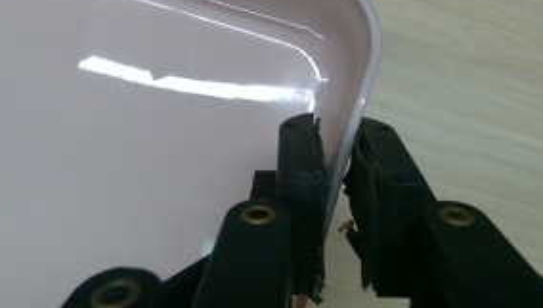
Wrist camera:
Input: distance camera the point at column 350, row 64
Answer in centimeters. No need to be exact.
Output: About 16 cm from the camera.
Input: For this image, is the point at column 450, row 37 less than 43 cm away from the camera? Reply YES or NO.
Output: YES
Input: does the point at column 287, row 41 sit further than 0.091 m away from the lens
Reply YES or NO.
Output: YES
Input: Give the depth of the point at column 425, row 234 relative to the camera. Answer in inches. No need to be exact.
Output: I'd estimate 3 in.
